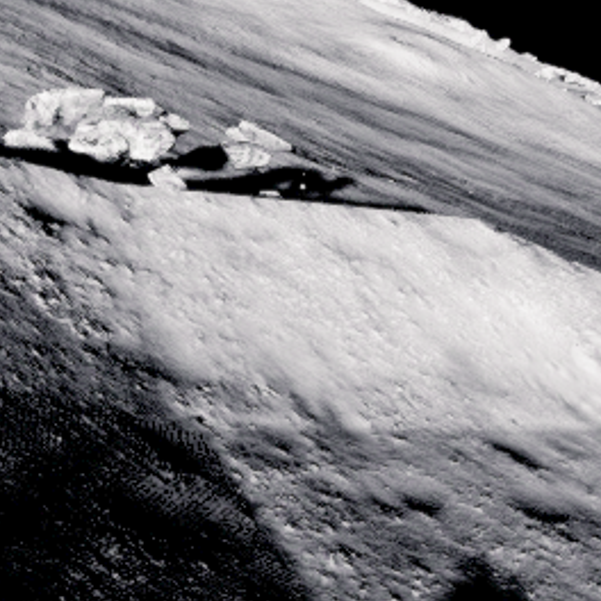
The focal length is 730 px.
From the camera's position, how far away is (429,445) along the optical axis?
7.75 meters

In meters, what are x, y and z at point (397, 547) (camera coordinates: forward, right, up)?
(5.96, 0.73, -1.94)

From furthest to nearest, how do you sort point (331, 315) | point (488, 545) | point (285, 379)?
point (331, 315) > point (285, 379) > point (488, 545)

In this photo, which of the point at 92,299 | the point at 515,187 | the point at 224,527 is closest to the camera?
the point at 224,527

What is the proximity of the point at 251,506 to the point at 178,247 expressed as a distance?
3.70 meters

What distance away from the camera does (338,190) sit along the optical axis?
36130 millimetres

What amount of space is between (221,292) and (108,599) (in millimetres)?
4588

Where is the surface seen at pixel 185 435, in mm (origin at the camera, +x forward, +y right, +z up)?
(6259, -1011, -1157)

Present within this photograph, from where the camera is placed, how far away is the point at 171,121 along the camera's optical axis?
12.4 m

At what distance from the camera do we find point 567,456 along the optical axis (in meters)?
8.63

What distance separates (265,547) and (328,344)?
335 centimetres

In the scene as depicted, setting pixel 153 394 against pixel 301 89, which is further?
pixel 301 89

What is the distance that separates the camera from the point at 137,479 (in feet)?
17.2

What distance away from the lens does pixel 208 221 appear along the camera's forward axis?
30.3 ft

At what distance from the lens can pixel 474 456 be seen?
25.8 ft

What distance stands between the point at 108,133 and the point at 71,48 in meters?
39.0

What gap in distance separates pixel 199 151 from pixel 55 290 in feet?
23.9

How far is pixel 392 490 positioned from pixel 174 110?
3633 cm

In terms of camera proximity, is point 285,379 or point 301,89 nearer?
point 285,379

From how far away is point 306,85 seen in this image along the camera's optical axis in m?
70.6

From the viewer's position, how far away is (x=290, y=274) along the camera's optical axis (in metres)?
9.18

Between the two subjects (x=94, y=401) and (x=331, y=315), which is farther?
(x=331, y=315)

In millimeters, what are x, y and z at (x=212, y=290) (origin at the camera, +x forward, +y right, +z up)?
(8175, -1017, 128)
